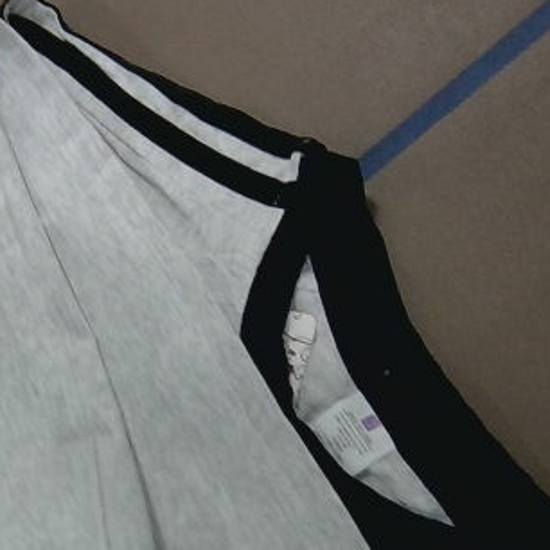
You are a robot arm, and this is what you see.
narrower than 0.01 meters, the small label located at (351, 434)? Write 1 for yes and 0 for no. 0
